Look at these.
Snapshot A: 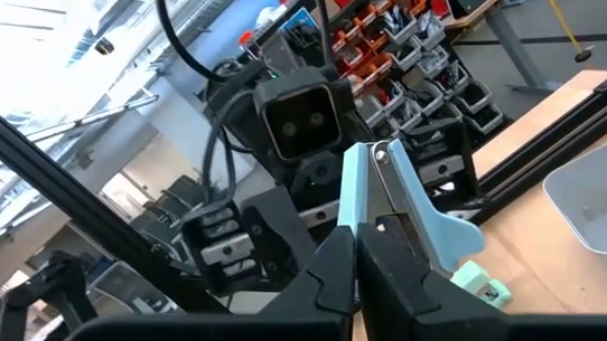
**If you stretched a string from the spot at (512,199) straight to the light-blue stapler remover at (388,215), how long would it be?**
475 mm

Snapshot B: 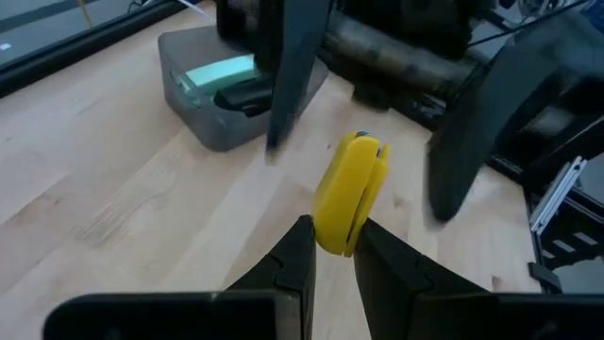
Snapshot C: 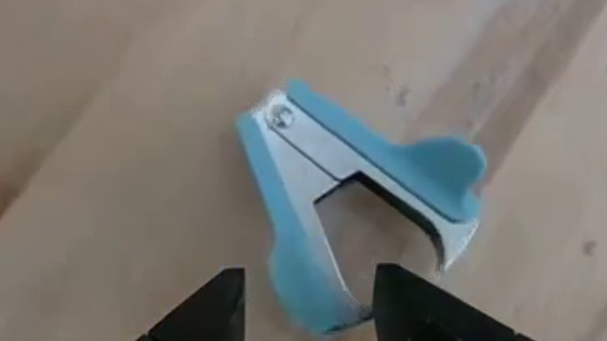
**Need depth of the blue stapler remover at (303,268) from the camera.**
110 mm

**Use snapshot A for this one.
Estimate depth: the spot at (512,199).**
515 mm

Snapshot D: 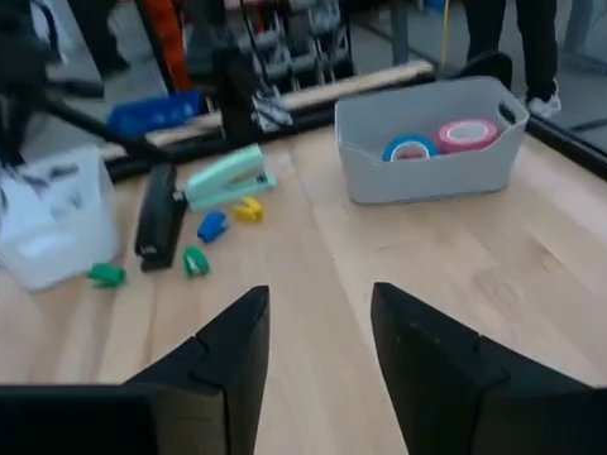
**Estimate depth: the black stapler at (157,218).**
464 mm

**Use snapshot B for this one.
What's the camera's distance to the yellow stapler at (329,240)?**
97 mm

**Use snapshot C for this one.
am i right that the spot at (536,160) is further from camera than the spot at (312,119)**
Yes

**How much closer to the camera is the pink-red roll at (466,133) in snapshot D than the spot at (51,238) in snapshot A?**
3843 mm

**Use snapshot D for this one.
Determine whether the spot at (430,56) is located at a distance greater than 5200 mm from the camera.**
No

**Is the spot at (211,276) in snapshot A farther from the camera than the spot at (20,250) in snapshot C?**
Yes

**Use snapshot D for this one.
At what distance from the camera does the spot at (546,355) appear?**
303 mm

